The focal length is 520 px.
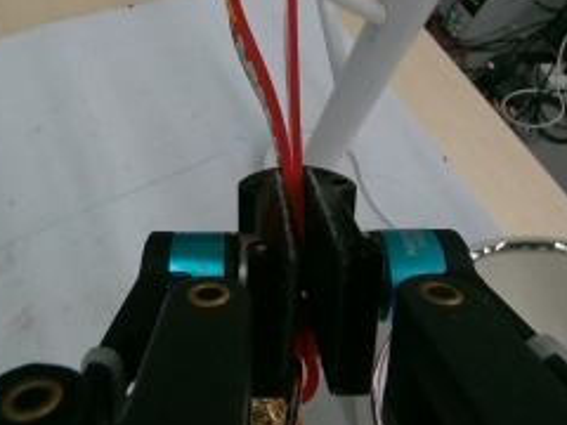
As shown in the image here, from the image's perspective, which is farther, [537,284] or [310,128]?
[310,128]

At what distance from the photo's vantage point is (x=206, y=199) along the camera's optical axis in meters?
0.289

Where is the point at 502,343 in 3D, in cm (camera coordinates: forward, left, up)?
(6.4, -2.6, -1.5)

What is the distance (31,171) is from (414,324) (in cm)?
26.1

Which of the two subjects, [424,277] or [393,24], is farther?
[393,24]

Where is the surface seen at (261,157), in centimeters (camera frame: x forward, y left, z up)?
(30.8, 1.4, 3.4)

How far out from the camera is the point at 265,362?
0.084m

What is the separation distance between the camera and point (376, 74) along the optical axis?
0.207 m

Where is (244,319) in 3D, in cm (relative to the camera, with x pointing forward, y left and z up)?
(6.6, 0.5, -1.4)

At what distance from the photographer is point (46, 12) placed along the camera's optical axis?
339mm

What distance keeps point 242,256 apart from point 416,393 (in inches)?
1.33

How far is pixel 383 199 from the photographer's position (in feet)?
1.017

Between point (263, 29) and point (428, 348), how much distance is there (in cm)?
32.3

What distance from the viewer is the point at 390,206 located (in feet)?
1.014

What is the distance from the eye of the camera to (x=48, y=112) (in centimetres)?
29.1

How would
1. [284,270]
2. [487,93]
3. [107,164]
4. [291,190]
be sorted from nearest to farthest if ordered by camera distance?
[284,270], [291,190], [107,164], [487,93]

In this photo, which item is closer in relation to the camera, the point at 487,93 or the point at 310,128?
the point at 310,128

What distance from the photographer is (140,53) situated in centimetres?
32.3

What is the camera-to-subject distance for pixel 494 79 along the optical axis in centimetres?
132.4

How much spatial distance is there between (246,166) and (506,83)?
120.7cm

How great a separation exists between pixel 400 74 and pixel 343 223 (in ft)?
0.995

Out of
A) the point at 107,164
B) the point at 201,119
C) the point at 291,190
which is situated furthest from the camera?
the point at 201,119

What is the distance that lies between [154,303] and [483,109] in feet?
1.129
